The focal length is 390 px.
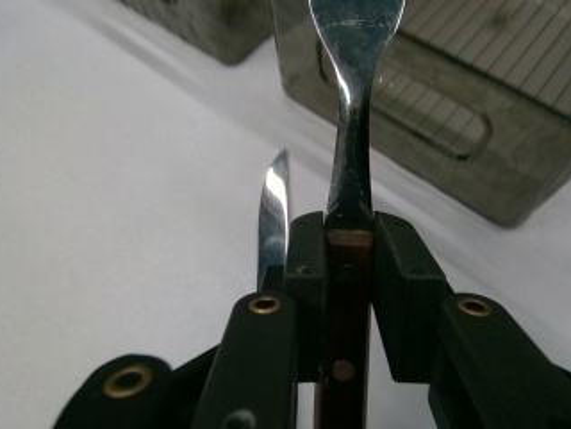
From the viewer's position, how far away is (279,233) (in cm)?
19.4

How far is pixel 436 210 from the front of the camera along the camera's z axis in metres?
0.189

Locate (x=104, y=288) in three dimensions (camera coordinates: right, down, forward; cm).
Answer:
(-8.8, 3.6, 19.4)

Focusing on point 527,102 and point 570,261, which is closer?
point 527,102

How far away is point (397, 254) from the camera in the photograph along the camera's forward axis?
0.079 m

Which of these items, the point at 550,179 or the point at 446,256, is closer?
the point at 550,179

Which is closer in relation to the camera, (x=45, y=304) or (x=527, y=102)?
(x=527, y=102)

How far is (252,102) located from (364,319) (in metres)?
0.174

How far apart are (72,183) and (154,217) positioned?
0.187 feet

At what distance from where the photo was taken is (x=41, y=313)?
193mm

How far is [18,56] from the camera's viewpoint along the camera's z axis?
0.912 ft

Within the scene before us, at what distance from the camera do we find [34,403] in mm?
175

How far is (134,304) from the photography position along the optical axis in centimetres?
18.8

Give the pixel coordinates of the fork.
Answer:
(350,108)

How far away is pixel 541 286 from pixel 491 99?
9.3 centimetres

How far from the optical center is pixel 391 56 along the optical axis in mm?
147

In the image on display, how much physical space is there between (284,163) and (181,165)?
58mm

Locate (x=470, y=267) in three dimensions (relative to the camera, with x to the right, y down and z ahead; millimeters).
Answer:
(86, 24, 175)
